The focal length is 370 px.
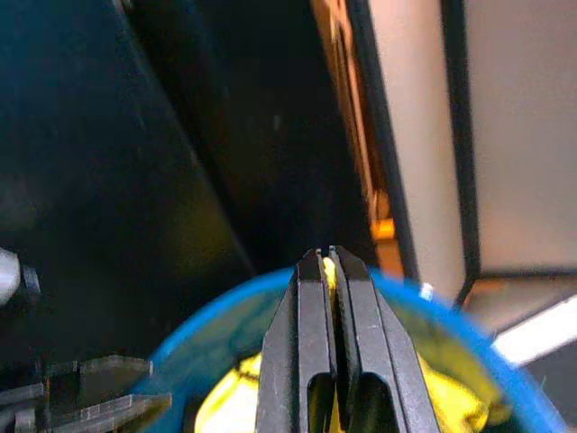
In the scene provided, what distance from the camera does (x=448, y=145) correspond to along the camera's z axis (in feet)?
2.617

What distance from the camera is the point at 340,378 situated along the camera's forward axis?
0.259ft

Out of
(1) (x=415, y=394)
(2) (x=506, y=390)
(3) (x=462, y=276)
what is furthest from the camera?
(3) (x=462, y=276)

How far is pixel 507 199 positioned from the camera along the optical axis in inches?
33.32

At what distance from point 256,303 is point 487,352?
0.640ft

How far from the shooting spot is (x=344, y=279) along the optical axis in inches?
3.47

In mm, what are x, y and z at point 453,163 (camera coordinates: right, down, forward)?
(373, -110, 817)

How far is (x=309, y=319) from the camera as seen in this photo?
3.02 inches

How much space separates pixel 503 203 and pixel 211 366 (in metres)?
0.788

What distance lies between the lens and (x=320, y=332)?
2.90 inches

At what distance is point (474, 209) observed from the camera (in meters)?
0.852

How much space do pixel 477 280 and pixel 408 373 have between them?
3.234 ft

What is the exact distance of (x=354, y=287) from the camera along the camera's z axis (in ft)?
0.278

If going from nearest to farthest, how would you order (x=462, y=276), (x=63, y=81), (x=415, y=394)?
(x=415, y=394), (x=63, y=81), (x=462, y=276)

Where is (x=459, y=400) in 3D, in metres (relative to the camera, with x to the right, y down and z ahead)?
(0.103, 0.112, 0.217)

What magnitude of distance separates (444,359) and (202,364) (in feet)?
0.702

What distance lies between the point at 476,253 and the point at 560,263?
0.825 ft

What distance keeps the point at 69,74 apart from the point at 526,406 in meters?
0.381

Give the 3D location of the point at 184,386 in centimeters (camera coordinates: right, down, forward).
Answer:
(-9.3, 15.7, 32.8)

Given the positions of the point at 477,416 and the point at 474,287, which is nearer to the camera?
the point at 477,416

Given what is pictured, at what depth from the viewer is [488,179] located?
2.710 ft

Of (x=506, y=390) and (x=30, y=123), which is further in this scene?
(x=30, y=123)
